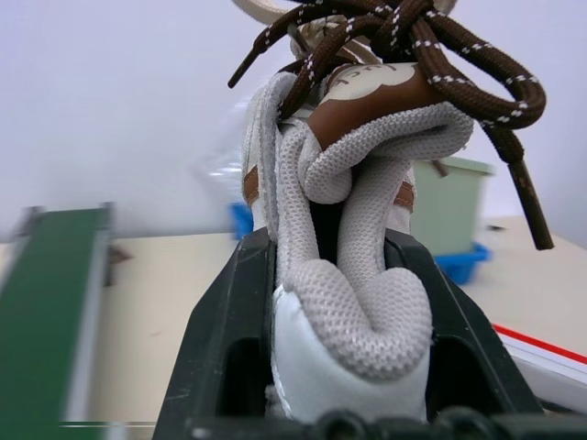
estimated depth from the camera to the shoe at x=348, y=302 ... 2 inches
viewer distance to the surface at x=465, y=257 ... 19 inches
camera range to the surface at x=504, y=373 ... 2 inches
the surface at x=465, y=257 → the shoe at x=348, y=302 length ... 19 inches
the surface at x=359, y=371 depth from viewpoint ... 2 inches
